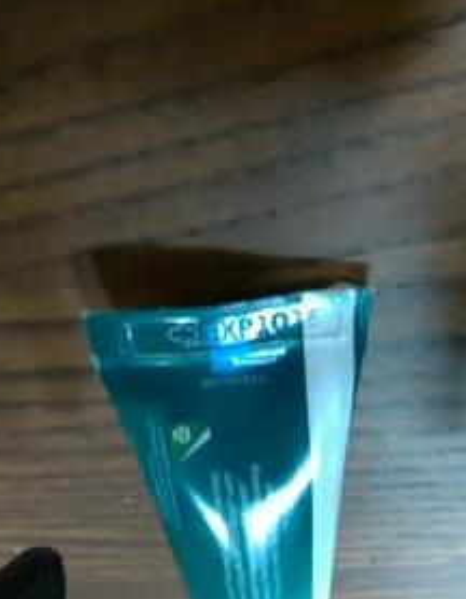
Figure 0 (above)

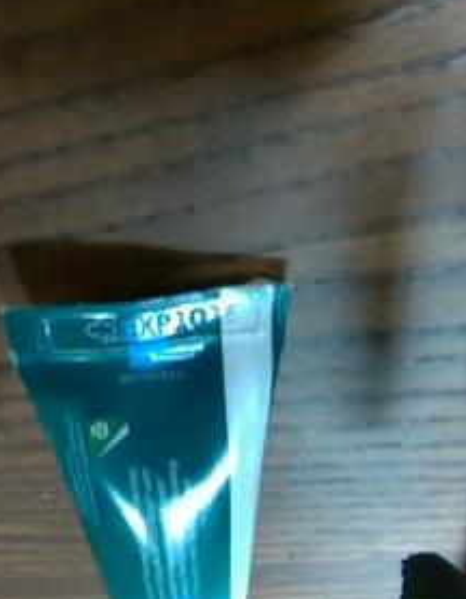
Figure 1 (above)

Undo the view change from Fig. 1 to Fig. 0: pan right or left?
right

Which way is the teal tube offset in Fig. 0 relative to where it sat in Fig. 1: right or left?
right

